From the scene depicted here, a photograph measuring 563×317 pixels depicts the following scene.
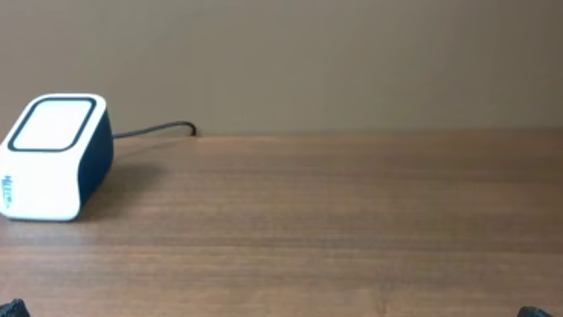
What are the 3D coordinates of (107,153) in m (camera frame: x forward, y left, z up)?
(0.533, 0.188, 0.005)

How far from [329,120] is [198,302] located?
328 millimetres

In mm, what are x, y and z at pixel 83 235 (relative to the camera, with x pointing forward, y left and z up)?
(450, 181, -70)

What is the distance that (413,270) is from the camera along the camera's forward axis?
395 millimetres

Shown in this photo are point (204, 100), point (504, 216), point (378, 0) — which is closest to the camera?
point (504, 216)

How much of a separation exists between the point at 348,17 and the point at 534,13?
0.213 meters

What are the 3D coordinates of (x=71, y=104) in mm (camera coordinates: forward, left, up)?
(510, 219, 56)

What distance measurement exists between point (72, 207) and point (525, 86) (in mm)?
532

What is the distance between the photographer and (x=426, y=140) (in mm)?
606

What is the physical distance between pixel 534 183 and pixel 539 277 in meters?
0.156

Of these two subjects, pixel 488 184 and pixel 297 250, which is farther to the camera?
pixel 488 184

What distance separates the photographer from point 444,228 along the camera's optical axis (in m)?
0.443

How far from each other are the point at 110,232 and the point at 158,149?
174mm

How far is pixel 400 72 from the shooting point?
1.970 ft

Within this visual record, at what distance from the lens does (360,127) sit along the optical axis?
0.635 metres

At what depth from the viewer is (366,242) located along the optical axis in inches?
16.81

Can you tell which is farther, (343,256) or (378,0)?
(378,0)

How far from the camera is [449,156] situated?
0.567 metres

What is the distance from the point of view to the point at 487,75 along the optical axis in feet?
1.974

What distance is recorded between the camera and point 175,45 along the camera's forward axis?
586 millimetres

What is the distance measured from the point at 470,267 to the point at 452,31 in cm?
30.0

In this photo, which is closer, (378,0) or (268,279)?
(268,279)

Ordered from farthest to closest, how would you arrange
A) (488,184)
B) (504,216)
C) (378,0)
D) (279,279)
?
(378,0) > (488,184) > (504,216) > (279,279)
